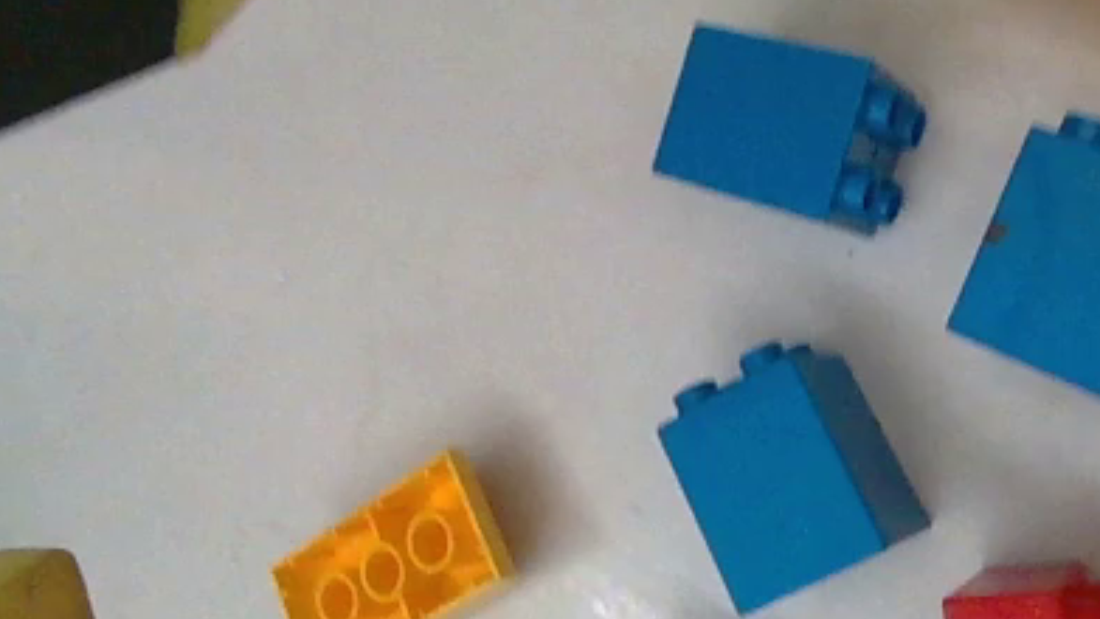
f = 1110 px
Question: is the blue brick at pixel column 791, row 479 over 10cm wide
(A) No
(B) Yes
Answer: A

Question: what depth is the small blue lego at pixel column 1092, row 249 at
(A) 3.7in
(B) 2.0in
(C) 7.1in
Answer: C

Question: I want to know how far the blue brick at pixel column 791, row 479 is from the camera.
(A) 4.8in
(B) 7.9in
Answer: B

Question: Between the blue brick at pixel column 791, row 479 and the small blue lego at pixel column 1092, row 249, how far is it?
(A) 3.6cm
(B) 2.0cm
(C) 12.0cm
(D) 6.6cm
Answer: D

